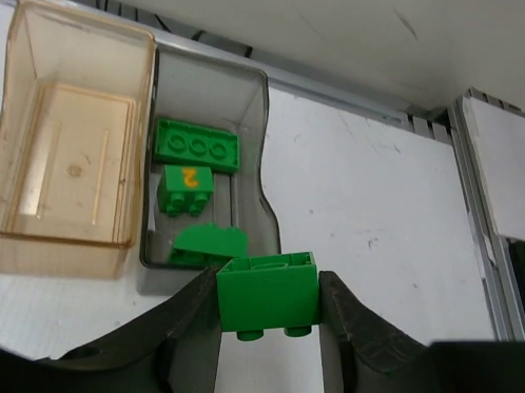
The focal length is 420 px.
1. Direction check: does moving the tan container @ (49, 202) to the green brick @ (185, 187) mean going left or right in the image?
Right.
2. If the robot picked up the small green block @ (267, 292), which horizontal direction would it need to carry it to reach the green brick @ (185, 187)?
Left.
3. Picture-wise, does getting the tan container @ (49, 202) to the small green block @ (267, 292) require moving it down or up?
Down.
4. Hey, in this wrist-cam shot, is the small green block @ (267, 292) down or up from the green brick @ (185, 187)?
Down.
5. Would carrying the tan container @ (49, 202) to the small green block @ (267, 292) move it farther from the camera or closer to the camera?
Closer.
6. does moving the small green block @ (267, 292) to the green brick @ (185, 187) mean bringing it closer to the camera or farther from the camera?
Farther.
